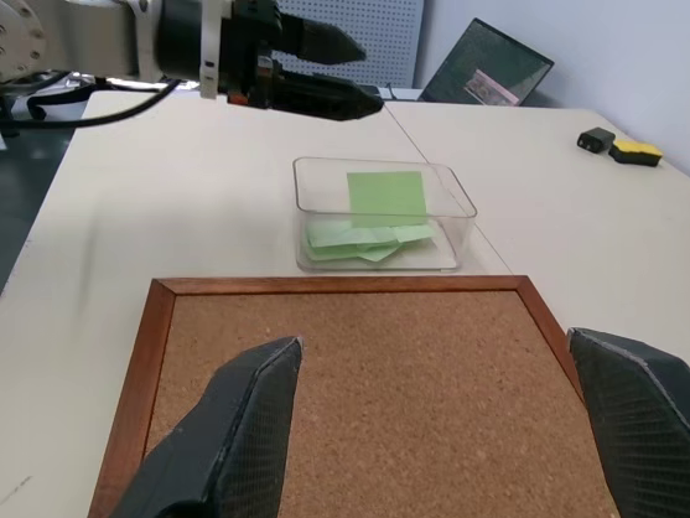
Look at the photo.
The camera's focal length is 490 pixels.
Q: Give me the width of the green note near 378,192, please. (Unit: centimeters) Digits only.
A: 6.6
